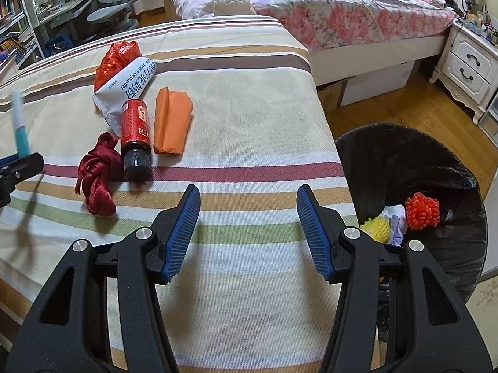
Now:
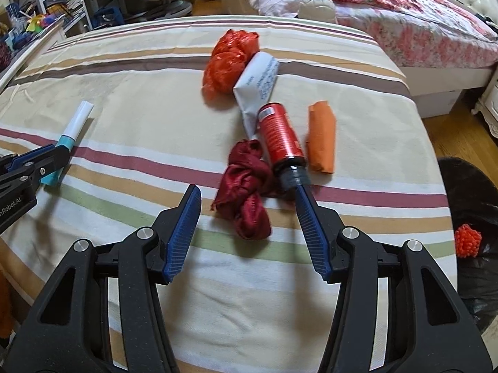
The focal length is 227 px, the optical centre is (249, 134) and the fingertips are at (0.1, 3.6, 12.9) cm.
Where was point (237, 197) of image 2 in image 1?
[84, 181]
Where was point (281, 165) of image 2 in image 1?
[125, 151]
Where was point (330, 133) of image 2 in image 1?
[178, 116]
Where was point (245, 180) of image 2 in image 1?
[94, 166]
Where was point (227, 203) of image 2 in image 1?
[80, 187]
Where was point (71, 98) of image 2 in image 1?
[11, 127]
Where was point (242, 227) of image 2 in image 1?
[90, 206]
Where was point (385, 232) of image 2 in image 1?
[239, 209]
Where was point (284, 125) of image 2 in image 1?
[134, 116]
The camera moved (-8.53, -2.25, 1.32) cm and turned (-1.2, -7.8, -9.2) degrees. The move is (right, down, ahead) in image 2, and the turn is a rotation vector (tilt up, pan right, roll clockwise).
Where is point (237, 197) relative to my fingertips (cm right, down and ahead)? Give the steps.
In image 1: (84, 181)
Lens distortion: too large to triangulate
Depth ≈ 11.5 cm
Right of the camera = (x − centre x) × depth / focal length = (237 − 249) × 11.5 / 227 = -0.6 cm
Down from the camera = (y − centre y) × depth / focal length = (197 − 134) × 11.5 / 227 = 3.2 cm
From the fingertips = (right, down, depth) − fingertips = (-0.6, 3.2, 11.5) − (0.1, 3.6, 12.9) = (-0.7, -0.4, -1.4) cm
Between the fingers? yes
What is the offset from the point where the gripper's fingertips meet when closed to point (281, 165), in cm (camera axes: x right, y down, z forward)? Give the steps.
In image 1: (125, 151)
Lens distortion: too large to triangulate
Depth ≈ 13.6 cm
Right of the camera = (x − centre x) × depth / focal length = (281 − 249) × 13.6 / 227 = 1.9 cm
Down from the camera = (y − centre y) × depth / focal length = (165 − 134) × 13.6 / 227 = 1.9 cm
From the fingertips = (right, down, depth) − fingertips = (1.9, 1.9, 13.6) − (0.1, 3.6, 12.9) = (1.8, -1.7, 0.7) cm
Between the fingers? maybe
